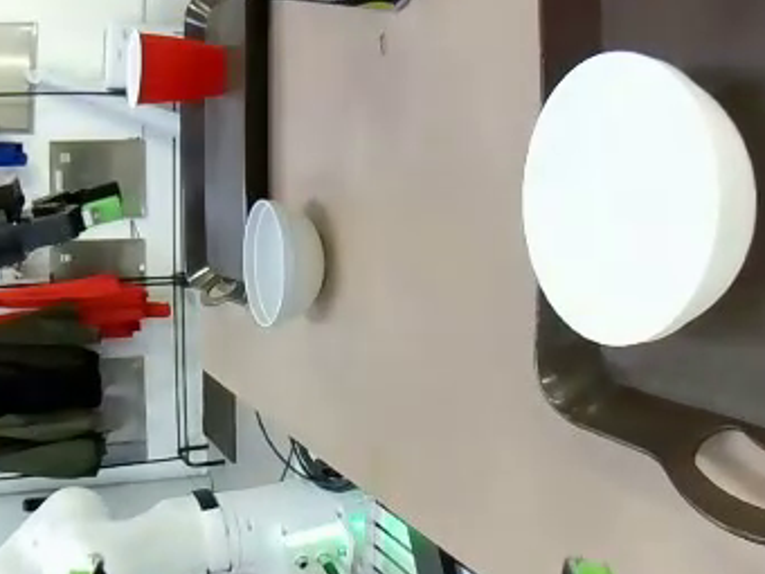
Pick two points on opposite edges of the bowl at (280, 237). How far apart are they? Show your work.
Actual size ~ 9.9 cm
Edges: (283, 205), (283, 323)
Apparent size = 323 - 205 = 118 px
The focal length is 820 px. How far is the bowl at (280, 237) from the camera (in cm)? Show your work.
Distance = focal length * actual size / apparent size = 820 * 9.9 / 118 = 68.8 cm
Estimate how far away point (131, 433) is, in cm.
443.4
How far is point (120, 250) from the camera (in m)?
4.226
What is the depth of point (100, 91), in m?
4.034
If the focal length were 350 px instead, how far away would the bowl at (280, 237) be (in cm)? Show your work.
Distance = focal length * actual size / apparent size = 350 * 9.9 / 118 = 29.4 cm
